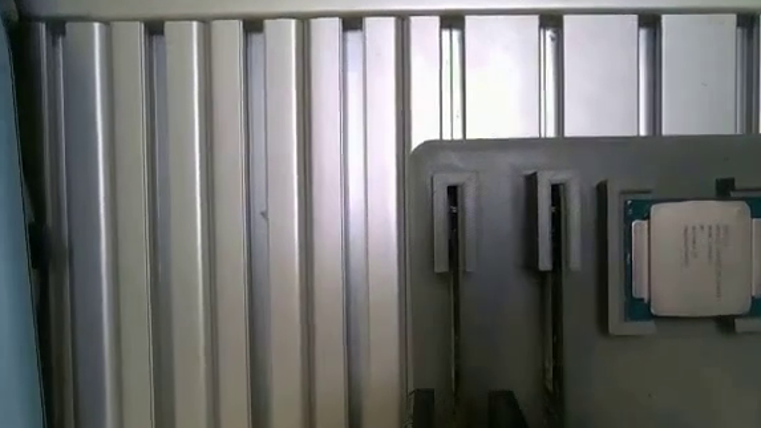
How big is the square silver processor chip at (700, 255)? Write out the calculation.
Physical size ~ 4.2 cm
Opposite edges: (700, 201), (700, 315)
Size in the image = 315 - 201 = 114 px
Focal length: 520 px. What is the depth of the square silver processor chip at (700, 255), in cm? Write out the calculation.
Depth = focal length * physical size / size in the image = 520 * 4.2 / 114 = 19.2 cm
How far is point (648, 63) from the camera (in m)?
0.212
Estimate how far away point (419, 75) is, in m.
0.210
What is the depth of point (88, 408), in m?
0.213
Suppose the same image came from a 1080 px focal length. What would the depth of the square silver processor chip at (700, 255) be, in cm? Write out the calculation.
Depth = focal length * physical size / size in the image = 1080 * 4.2 / 114 = 39.8 cm
